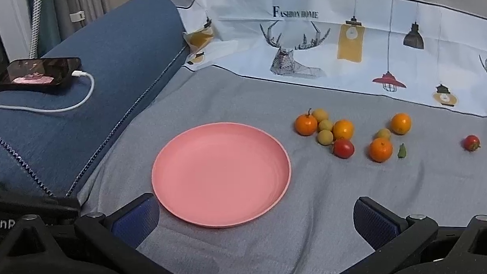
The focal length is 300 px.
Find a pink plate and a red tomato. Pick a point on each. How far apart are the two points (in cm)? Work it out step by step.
Pink plate: at (222, 173), depth ≈ 43.4 cm
Red tomato: at (342, 148), depth ≈ 45.8 cm
Gap in the image plane ≈ 19.0 cm
Depth gap = 45.8 - 43.4 = 2.4 cm
Distance = sqrt(gap in the image plane^2 + depth gap^2) = sqrt(19.0^2 + 2.4^2) = 19.2 cm
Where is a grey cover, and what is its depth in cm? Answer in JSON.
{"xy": [340, 231], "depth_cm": 35.3}
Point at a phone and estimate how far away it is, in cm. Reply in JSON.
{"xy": [38, 71], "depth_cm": 36.0}
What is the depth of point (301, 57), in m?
0.698
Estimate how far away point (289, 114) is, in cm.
55.8
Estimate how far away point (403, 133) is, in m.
0.494
